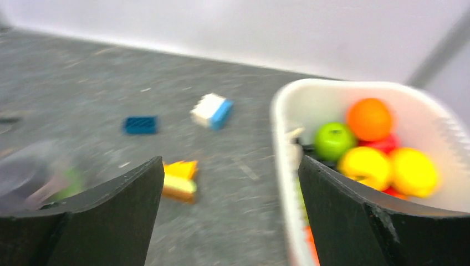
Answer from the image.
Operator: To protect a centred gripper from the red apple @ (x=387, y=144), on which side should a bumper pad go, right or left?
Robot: right
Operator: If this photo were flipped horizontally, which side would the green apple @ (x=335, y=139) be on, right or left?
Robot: left
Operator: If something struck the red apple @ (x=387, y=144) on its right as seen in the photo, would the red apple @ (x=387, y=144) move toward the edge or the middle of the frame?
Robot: the middle
